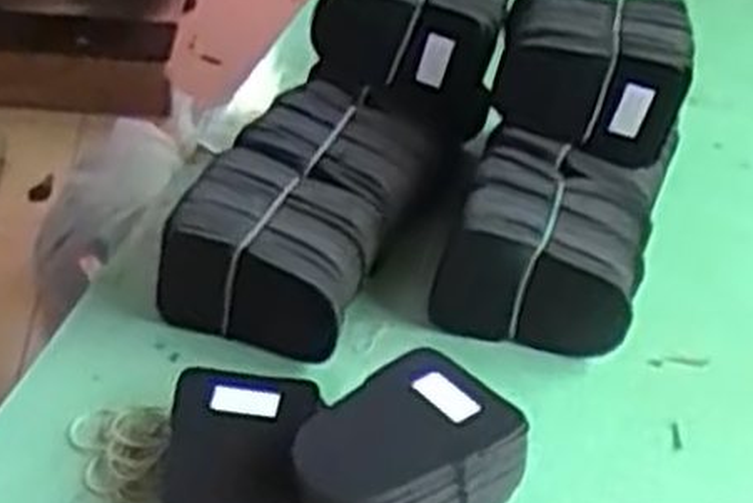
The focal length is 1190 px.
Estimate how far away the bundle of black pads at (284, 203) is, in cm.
91.1
